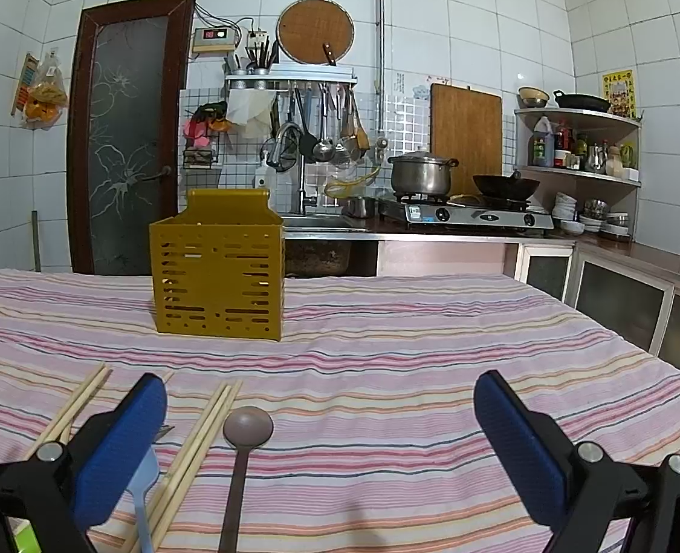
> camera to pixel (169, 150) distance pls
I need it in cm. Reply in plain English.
Looking through the camera, pixel (169, 150) is about 155.6 cm away.
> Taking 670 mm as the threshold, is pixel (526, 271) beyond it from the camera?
yes
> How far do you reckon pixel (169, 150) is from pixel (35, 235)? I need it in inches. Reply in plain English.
Between pixel (169, 150) and pixel (35, 235), the distance is 35.2 in.
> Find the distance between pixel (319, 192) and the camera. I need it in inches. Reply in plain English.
From the viewpoint of this photo, pixel (319, 192) is 65.4 in away.
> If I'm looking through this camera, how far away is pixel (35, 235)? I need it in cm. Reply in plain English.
The z-distance from the camera to pixel (35, 235) is 147.7 cm.
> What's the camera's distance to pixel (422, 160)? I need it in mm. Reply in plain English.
The depth of pixel (422, 160) is 1361 mm.
